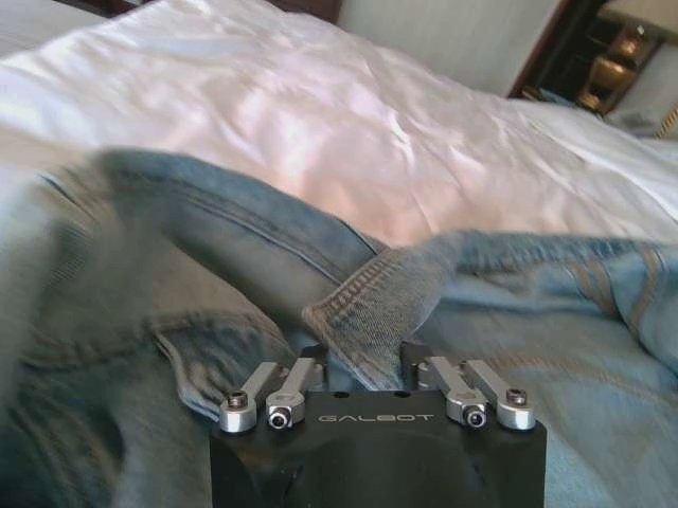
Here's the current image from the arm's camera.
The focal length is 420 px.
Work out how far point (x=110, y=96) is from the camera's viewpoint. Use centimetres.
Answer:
40.1cm
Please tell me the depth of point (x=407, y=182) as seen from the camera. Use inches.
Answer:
20.5in
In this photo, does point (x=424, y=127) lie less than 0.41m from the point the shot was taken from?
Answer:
no
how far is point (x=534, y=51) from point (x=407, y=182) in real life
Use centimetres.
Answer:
336.4cm
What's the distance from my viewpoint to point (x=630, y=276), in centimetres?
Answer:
38.5cm
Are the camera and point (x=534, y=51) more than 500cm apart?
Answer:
no
